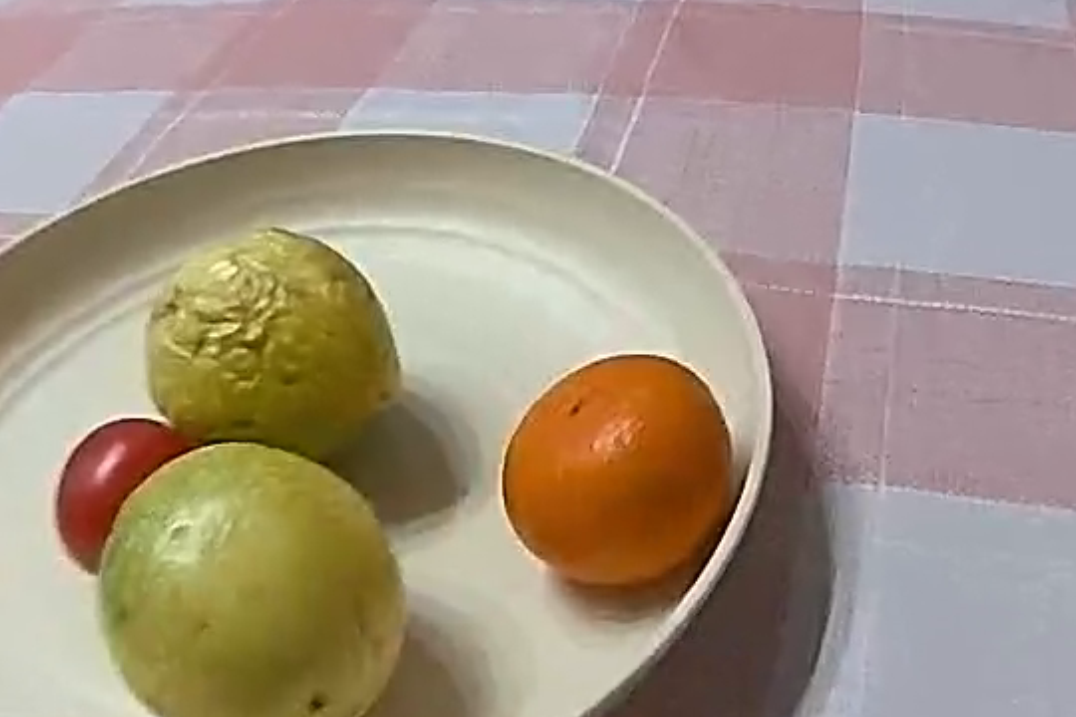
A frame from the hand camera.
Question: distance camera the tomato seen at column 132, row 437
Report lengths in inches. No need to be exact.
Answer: 8 inches

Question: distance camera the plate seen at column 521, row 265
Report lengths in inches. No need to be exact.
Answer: 11 inches

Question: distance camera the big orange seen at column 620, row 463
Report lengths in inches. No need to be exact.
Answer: 8 inches

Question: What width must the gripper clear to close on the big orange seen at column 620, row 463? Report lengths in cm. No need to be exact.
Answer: 4 centimetres

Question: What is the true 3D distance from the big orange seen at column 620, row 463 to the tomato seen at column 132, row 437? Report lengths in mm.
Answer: 89 millimetres

